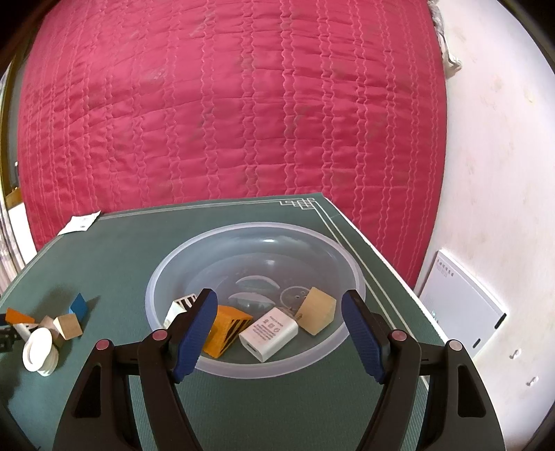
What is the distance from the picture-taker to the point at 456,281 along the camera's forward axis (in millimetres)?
563

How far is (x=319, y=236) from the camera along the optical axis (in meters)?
0.279

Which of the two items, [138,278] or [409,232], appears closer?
[138,278]

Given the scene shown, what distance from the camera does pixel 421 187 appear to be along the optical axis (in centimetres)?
57.8

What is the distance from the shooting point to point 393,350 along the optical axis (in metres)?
0.065

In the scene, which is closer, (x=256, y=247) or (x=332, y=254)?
(x=332, y=254)

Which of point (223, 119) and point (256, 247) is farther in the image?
point (223, 119)

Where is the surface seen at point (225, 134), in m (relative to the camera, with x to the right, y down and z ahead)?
(-0.128, -0.241, 0.462)

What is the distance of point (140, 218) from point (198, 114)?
0.933 feet

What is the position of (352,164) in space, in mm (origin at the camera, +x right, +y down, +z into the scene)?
(198, -188, 530)

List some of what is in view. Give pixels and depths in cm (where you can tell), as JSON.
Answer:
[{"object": "clear bowl", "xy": [256, 228]}, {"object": "wooden block", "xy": [317, 310], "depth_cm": 18.2}, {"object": "white charger", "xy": [269, 333], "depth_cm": 16.0}, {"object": "orange striped block", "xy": [228, 322], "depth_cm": 16.1}, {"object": "white panel", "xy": [461, 305]}]

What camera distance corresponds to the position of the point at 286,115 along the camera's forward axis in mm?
457

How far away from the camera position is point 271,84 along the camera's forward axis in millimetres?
418

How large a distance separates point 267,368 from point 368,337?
77 millimetres

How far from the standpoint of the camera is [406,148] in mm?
518

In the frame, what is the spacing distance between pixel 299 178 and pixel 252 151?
0.138 m

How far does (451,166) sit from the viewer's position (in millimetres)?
536

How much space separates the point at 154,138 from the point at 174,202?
17.8cm
